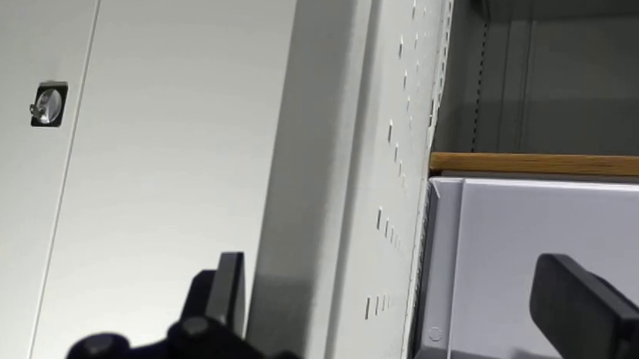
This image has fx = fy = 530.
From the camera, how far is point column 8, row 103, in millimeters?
1102
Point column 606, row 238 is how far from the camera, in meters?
0.670
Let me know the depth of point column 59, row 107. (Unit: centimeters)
104.4
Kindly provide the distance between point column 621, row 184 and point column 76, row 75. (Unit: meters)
0.957
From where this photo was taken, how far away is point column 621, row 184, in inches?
26.9
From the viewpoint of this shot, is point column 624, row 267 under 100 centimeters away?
Yes.
